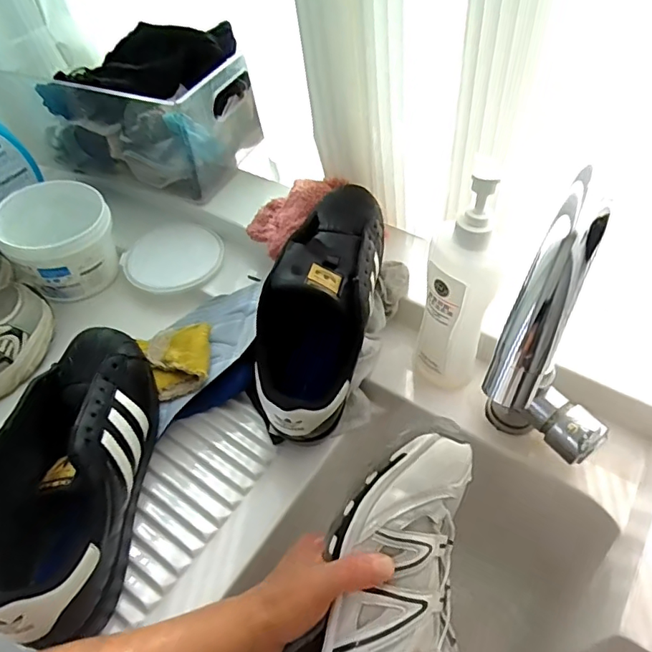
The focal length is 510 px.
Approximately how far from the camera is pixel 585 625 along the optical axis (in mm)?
423

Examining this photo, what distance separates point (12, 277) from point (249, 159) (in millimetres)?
347

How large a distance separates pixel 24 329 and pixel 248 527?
0.324 m

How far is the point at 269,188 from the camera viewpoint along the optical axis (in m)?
0.739

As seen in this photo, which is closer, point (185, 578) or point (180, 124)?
point (185, 578)

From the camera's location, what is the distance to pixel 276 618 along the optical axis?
0.350 meters

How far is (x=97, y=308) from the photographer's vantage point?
0.626 m

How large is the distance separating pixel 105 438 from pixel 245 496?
13.8cm

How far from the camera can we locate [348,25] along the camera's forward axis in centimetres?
46.1

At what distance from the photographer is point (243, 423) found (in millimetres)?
514

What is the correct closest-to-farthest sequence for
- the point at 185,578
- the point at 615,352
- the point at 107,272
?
the point at 185,578 → the point at 615,352 → the point at 107,272

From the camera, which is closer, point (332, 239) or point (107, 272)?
point (332, 239)

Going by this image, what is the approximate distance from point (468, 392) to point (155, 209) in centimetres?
51.4

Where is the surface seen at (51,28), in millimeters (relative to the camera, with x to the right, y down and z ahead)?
(-411, -446, 763)

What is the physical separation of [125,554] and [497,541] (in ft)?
1.455

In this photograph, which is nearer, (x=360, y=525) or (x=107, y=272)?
(x=360, y=525)

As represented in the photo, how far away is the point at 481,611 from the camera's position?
1.741 feet

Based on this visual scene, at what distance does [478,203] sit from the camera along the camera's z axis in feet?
1.230

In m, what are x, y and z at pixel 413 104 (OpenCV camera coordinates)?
(0.082, -0.207, 0.476)

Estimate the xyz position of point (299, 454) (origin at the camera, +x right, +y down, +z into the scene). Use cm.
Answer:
(-2.5, 12.5, 49.5)

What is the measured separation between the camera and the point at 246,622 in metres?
0.346

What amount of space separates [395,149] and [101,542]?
439 mm

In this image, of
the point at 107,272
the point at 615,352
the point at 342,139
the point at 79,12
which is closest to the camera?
the point at 615,352
